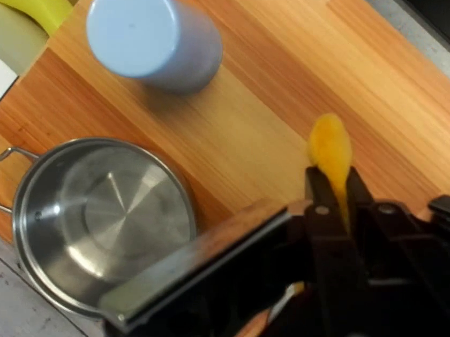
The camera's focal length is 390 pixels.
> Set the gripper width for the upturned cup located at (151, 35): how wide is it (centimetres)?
3.7cm
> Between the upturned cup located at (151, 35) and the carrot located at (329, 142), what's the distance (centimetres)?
8.8cm
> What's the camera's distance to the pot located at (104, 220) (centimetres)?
22.5cm
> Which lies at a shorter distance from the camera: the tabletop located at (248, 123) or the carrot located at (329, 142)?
the carrot
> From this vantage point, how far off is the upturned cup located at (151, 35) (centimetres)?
16.0cm
